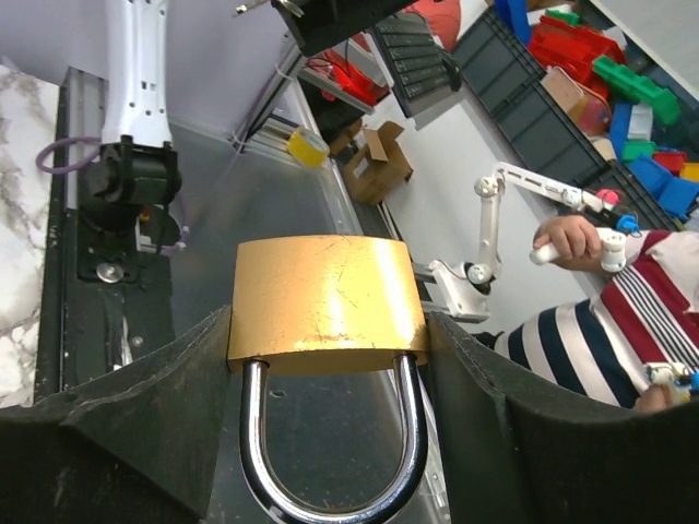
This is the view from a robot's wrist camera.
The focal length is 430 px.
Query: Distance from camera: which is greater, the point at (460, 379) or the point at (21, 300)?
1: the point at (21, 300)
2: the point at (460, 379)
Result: 1
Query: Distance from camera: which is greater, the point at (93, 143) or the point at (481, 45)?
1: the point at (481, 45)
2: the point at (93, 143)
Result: 1
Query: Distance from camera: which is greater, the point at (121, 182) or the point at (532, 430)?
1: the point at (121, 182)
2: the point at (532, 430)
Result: 1
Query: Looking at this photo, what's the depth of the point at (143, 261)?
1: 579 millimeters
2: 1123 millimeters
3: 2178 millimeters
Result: 1
